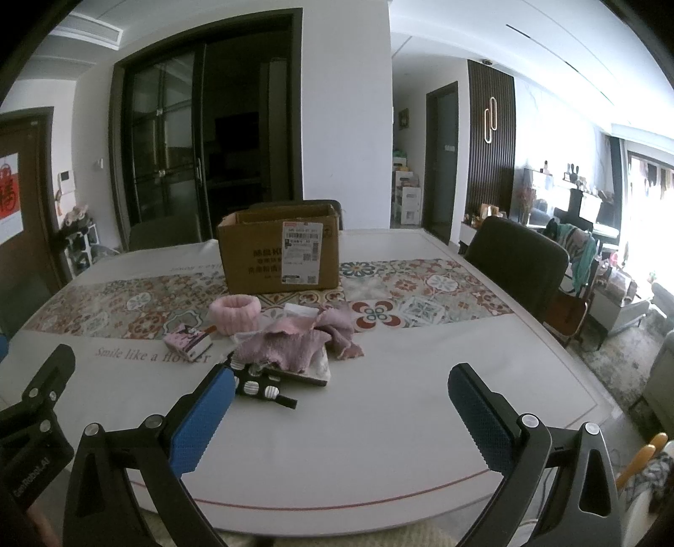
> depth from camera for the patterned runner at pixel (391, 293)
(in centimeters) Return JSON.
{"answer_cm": 52.2}
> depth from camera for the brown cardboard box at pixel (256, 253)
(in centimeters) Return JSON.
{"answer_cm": 47.4}
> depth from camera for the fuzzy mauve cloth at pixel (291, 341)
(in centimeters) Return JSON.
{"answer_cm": 32.2}
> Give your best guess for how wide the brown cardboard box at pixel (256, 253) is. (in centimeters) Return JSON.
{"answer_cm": 23.0}
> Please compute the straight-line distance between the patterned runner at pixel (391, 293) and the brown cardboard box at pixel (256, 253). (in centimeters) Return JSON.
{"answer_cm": 28.0}
